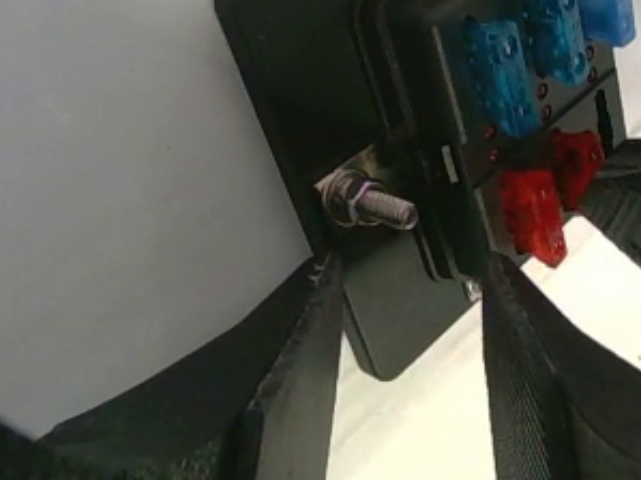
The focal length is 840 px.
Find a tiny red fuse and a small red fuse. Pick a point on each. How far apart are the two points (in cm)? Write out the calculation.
Tiny red fuse: pixel (532, 213), depth ≈ 14.9 cm
Small red fuse: pixel (575, 151), depth ≈ 15.6 cm
Offset across the image ≈ 1.4 cm
Depth offset = 15.6 − 14.9 = 0.7 cm
Distance = √(offset across the image² + depth offset²) = √(1.4² + 0.7²) = 1.6 cm
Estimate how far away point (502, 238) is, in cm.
15.3
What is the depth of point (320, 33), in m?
0.135
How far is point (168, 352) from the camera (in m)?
0.134
